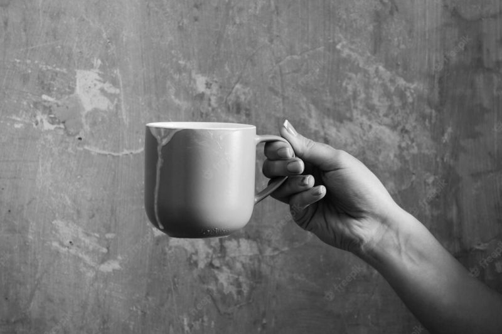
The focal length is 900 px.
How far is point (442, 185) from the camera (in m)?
0.994
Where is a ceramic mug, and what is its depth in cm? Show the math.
Location: (202, 177)
Endpoints: (144, 197), (286, 141)
Span in pixels = √((286 - 144)² + (197 - 141)²) = 153 px
Real span ≈ 11.9 cm
Depth = focal length · real span / span in pixels = 900 · 11.9 / 153 = 70.0 cm
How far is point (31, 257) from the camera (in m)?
0.964
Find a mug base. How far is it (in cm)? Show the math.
Location: (201, 234)
Endpoints: (160, 230), (236, 230)
Span in pixels = 236 - 160 = 76 px
Real span ≈ 6.0 cm
Depth = focal length · real span / span in pixels = 900 · 6.0 / 76 = 71.1 cm
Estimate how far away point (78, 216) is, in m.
0.965
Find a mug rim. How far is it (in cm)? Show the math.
Location: (200, 125)
Endpoints: (146, 124), (255, 126)
Span in pixels = √((255 - 146)² + (126 - 124)²) = 109 px
Real span ≈ 9.4 cm
Depth = focal length · real span / span in pixels = 900 · 9.4 / 109 = 77.6 cm
